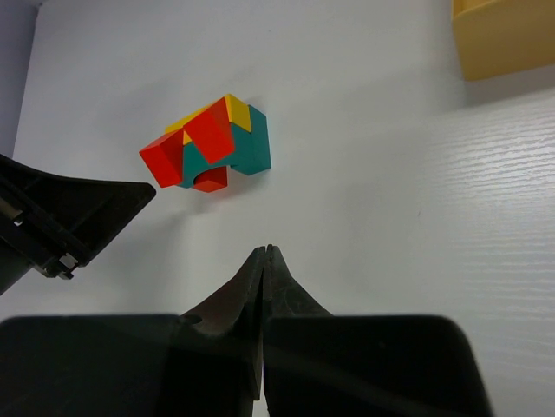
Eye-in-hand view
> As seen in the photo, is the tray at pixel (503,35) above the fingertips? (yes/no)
Yes
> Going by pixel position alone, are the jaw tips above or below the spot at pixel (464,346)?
Above
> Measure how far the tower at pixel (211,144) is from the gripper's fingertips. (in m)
Roughly 0.130 m
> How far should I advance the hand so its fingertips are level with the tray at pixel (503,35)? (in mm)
Roughly 99 mm
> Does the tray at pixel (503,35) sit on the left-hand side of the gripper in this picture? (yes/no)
No
